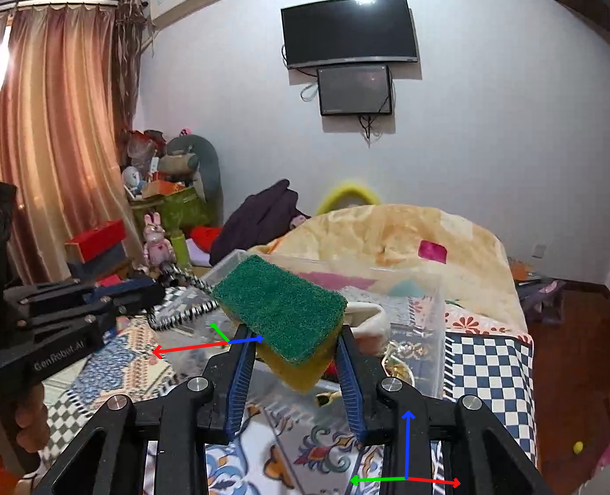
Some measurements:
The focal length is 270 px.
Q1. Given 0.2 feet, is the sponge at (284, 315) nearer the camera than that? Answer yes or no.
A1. No.

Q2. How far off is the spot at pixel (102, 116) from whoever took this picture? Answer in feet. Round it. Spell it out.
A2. Four feet.

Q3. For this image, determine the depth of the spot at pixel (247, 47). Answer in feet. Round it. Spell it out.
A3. Five feet.

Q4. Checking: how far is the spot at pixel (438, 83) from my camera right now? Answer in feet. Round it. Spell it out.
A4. Four feet.

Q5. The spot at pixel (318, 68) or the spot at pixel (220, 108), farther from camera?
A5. The spot at pixel (220, 108).

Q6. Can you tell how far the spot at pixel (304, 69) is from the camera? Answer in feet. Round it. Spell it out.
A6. Four feet.

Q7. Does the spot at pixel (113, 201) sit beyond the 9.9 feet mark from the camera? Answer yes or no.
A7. No.

